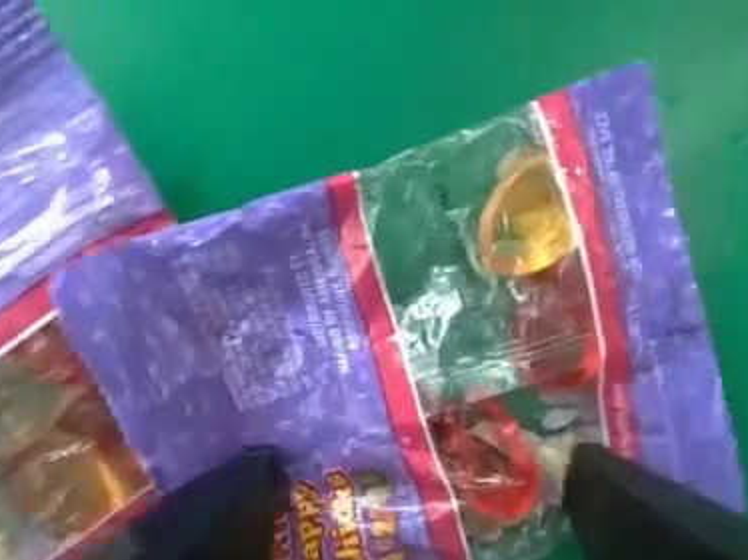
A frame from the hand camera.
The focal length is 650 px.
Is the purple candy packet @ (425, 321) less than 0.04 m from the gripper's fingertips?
yes
